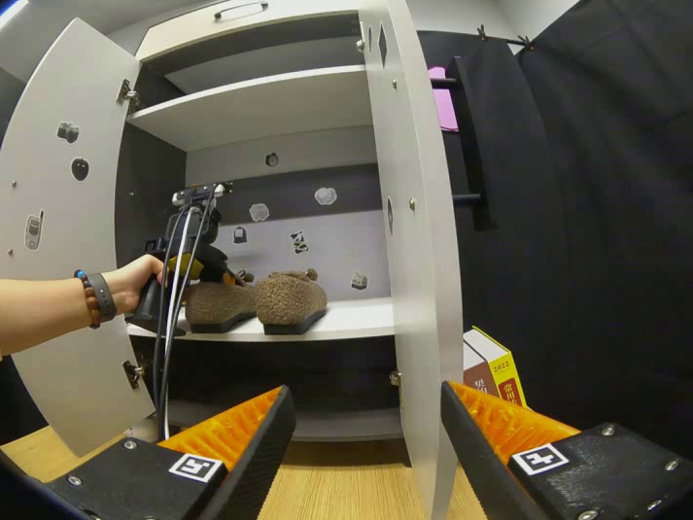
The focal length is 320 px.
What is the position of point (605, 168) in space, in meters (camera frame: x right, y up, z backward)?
(0.689, 0.265, -0.576)

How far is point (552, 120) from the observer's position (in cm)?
71.2

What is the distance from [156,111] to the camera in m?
0.426

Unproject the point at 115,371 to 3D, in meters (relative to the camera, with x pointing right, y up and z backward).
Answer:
(-0.397, -0.223, -0.385)

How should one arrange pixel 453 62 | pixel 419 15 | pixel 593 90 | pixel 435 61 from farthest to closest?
pixel 419 15 > pixel 435 61 > pixel 593 90 > pixel 453 62

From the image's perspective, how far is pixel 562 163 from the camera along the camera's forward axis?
28.36 inches

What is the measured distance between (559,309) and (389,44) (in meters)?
0.906

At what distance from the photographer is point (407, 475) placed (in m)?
0.414

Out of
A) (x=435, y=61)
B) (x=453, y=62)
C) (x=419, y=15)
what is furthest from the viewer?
(x=419, y=15)

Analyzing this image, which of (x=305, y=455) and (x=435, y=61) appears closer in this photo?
(x=305, y=455)

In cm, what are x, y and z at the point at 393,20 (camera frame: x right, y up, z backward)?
(2.8, 17.4, -14.1)

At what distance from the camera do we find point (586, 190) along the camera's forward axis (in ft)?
2.158

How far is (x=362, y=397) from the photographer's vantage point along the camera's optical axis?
0.551 m

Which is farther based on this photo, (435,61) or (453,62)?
(435,61)

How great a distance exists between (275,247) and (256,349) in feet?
0.903

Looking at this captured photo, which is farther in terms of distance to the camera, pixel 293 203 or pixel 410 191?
pixel 293 203

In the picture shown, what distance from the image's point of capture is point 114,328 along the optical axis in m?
0.408

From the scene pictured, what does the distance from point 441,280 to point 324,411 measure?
0.484 meters

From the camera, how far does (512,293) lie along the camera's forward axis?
777 mm

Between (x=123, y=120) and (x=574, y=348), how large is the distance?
4.247ft

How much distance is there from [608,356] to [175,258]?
3.387ft

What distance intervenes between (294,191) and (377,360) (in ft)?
1.533

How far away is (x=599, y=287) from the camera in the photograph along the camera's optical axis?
0.645 metres
